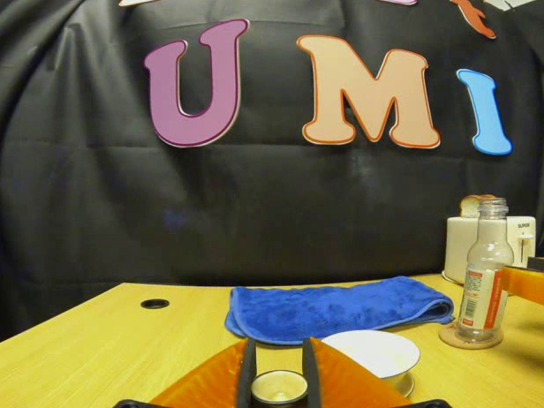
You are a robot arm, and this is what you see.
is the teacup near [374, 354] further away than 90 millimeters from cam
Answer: Yes
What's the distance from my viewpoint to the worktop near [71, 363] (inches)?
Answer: That's 7.5 inches.
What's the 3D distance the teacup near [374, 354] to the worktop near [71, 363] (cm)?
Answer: Approximately 29.6 centimeters.
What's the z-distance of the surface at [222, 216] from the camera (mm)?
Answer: 575 millimeters.
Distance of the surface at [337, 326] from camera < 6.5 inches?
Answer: No
